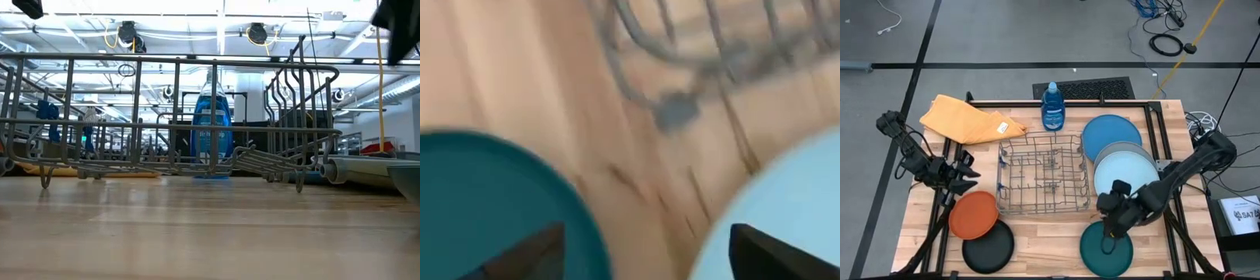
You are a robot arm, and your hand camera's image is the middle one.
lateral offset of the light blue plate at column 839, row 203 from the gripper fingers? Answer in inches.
5.4in right

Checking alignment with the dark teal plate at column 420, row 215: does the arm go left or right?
left

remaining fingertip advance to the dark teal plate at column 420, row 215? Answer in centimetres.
11.4cm

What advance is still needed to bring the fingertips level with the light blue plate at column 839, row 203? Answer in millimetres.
119mm

